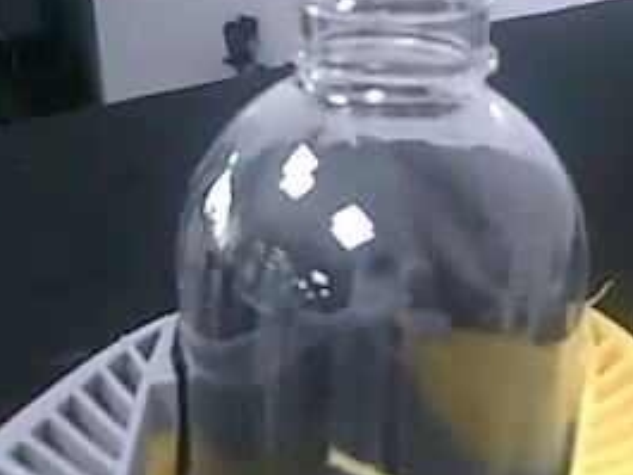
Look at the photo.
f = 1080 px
Q1. Does the spot at (483, 461) fall at a range of less than 2 inches from the camera?
A1. nope

Q2. The spot at (400, 402) and the spot at (3, 270): which of them is farther from the lens?
A2. spot at (3, 270)

Q3. Distance of the spot at (383, 227) from the lens? Report lengths in inches.
A3. 4.0

Q4. Of the spot at (603, 168) and the spot at (77, 313), which lies nearer to the camera?
A4. spot at (77, 313)

